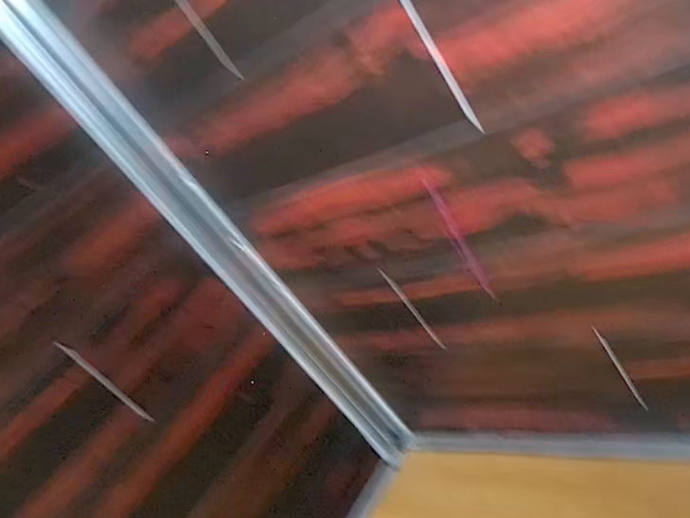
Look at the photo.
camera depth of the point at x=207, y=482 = 0.882 m.
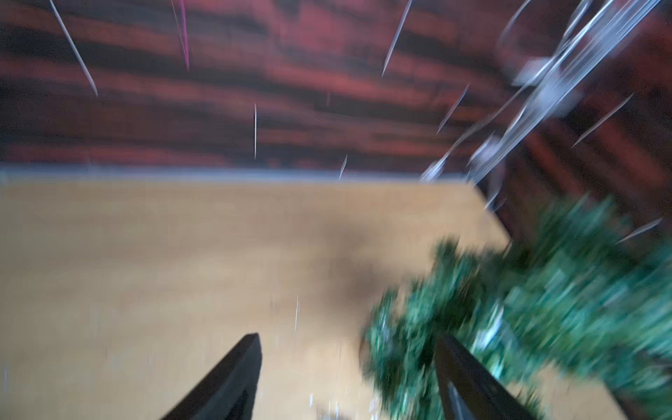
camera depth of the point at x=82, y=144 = 0.394 m.
